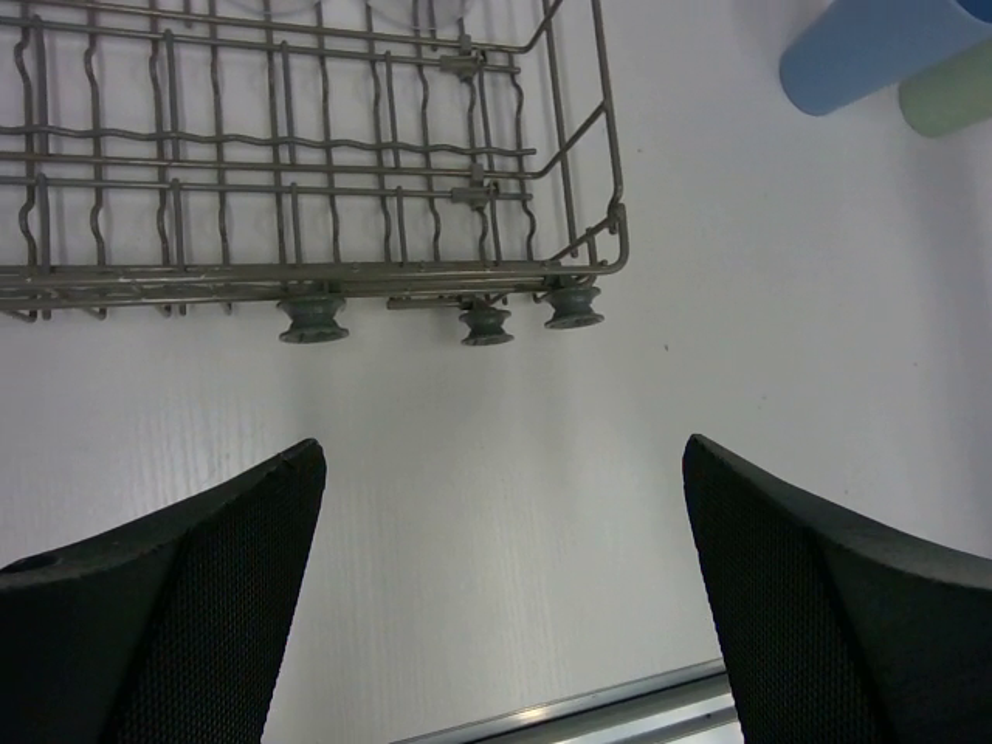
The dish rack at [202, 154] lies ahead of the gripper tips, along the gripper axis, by 22cm.
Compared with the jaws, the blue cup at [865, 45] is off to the right.
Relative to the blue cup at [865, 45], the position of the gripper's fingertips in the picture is lower.
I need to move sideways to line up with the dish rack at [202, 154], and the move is 16cm to the left.
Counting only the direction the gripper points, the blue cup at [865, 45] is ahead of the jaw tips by 33cm.
